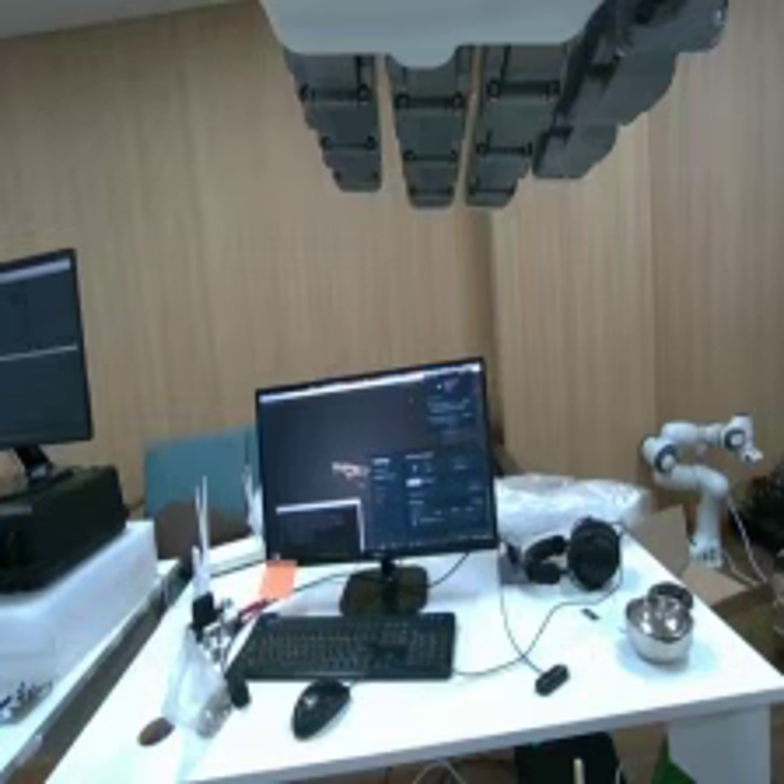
Query: The monitor @ (397,463) width?
Result: 53.9 centimetres
Query: Could you estimate how far the monitor @ (397,463) is from the camera?
Result: 112.0 centimetres
